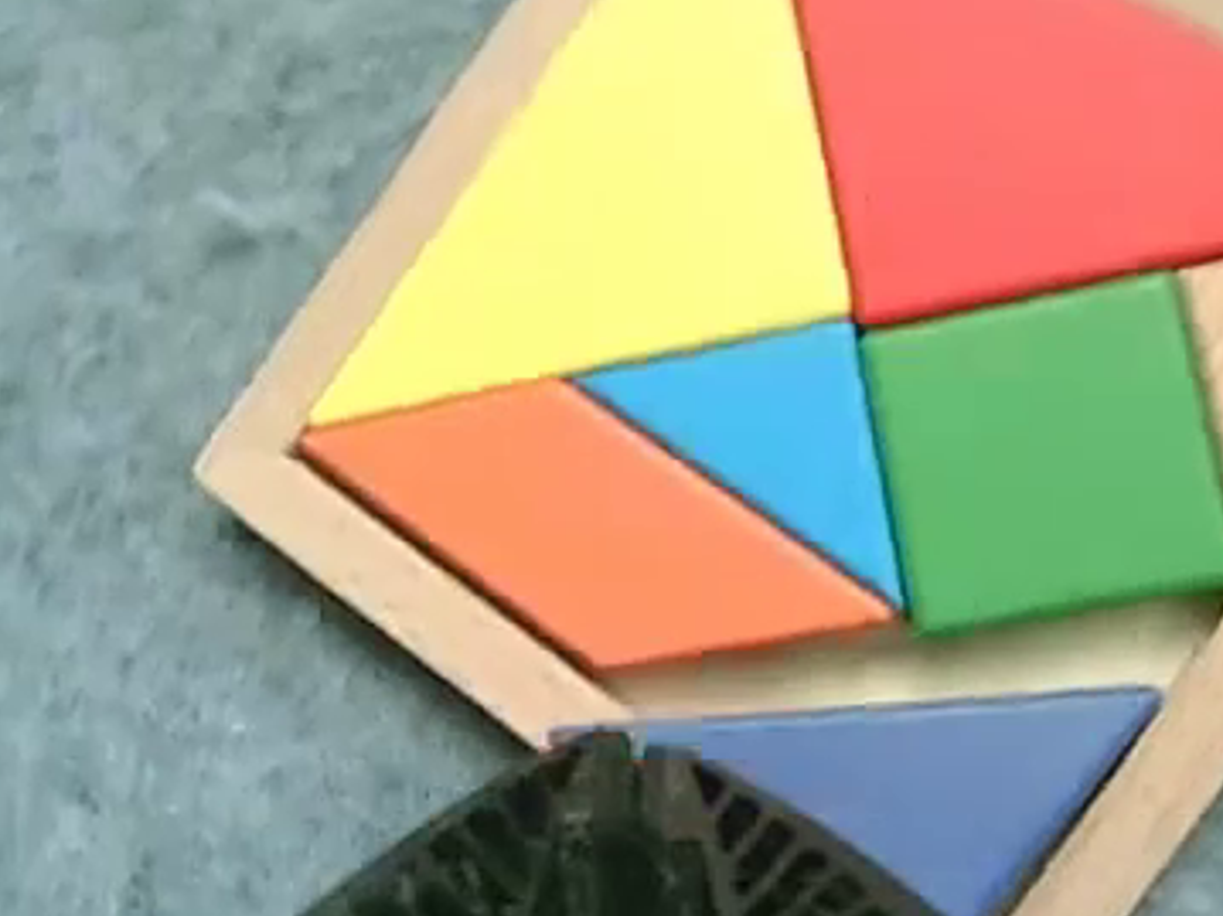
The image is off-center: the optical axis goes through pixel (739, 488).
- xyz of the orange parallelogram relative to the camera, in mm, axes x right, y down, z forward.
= (-18, 4, 177)
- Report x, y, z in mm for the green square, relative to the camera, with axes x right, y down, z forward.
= (33, -4, 167)
